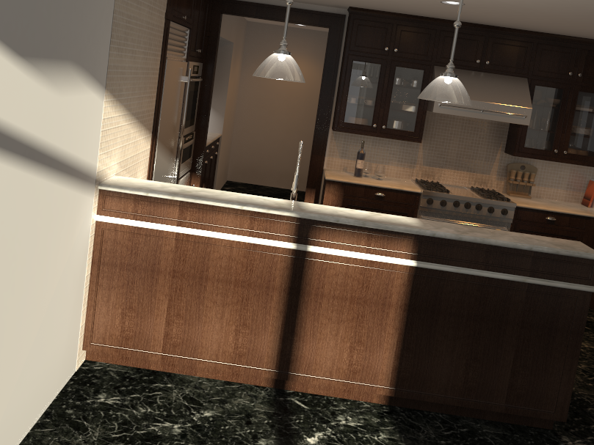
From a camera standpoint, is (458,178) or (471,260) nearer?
(471,260)

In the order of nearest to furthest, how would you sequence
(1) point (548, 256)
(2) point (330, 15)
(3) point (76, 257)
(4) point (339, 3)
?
(3) point (76, 257) → (1) point (548, 256) → (4) point (339, 3) → (2) point (330, 15)

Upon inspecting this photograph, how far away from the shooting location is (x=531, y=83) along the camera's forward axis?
6414 mm

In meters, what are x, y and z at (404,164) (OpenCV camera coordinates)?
(1.14, -0.62, 6.91)

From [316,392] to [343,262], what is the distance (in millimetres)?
836

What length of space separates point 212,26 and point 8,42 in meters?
4.60

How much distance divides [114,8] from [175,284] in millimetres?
1583

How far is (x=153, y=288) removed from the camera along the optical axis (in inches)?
149

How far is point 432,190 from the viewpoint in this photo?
251 inches

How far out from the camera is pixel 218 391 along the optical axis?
383 centimetres

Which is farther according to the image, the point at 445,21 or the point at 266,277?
the point at 445,21

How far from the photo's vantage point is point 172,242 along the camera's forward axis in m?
3.71

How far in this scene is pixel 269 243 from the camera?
368 cm

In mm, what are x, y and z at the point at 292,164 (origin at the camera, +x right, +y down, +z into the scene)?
(-72, -941, 10481)

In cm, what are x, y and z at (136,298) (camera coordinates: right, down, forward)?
(-93, 43, 379)

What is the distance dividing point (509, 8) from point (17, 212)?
404 cm

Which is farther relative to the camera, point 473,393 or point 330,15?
point 330,15

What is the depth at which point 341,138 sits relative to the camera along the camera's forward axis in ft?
22.5

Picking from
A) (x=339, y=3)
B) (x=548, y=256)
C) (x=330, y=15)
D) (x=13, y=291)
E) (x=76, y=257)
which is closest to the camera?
(x=13, y=291)

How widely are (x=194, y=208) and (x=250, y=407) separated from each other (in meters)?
1.14

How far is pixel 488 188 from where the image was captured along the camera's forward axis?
689 centimetres

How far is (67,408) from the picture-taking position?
3.42 meters

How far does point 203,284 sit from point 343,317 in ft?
2.72
